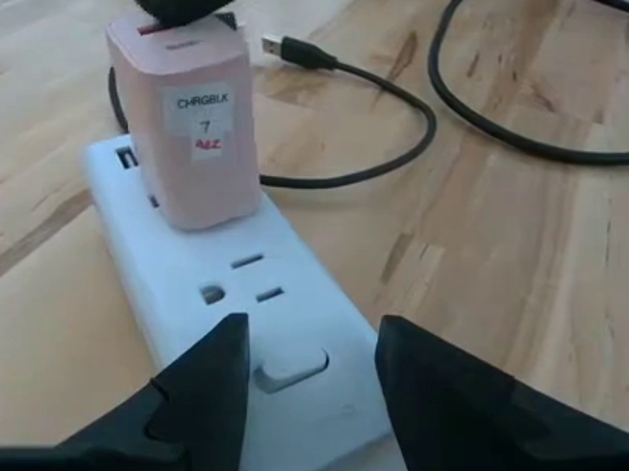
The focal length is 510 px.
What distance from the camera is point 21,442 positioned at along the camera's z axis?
0.424ft

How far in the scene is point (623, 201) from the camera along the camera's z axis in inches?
8.72

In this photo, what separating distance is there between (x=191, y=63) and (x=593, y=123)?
228 mm

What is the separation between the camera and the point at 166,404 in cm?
6.3

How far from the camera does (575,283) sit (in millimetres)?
185

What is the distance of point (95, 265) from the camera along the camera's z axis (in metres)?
0.177

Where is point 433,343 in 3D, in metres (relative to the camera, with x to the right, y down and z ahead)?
(0.020, 0.019, 0.090)

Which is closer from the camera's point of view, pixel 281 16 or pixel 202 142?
pixel 202 142

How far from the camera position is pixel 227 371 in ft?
0.253

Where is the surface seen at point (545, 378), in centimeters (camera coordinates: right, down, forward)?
(6.9, 4.3, 15.6)

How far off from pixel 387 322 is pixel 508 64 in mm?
260

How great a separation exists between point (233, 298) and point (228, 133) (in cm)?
4.0

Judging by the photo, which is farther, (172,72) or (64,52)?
(64,52)

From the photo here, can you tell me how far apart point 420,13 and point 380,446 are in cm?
33.6

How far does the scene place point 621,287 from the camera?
7.29 inches

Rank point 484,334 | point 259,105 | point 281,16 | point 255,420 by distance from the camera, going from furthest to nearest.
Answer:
point 281,16, point 259,105, point 484,334, point 255,420

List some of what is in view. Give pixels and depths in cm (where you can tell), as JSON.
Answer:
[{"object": "pink charger", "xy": [184, 123], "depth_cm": 11.5}, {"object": "USB plug", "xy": [297, 49], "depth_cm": 29.2}, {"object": "white strip", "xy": [234, 303]}]

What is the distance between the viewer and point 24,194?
204 millimetres
